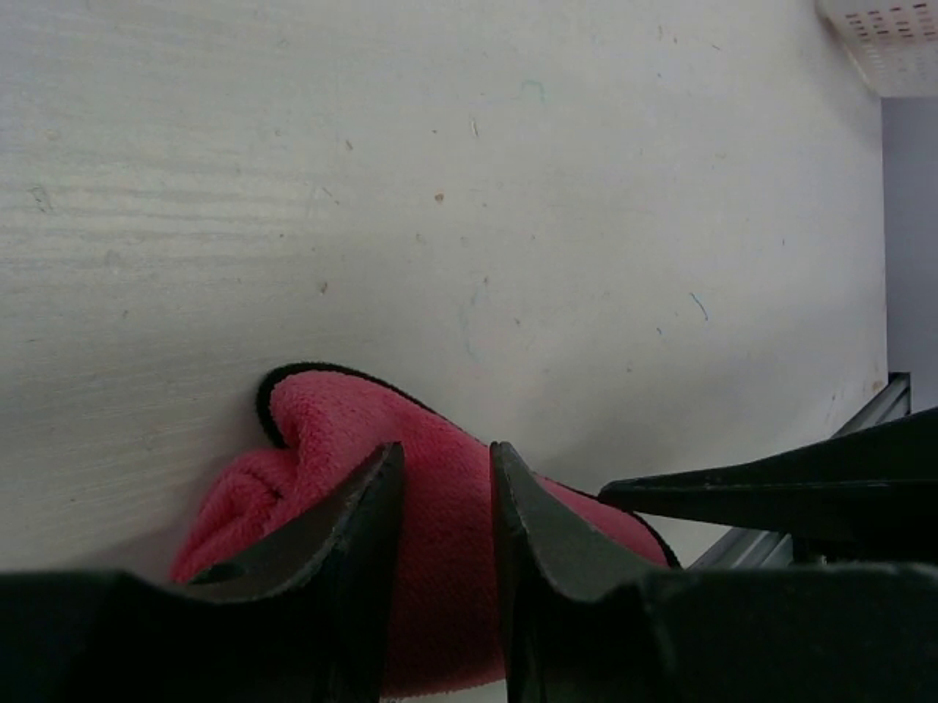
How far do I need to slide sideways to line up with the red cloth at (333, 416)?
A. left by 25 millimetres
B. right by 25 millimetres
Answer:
A
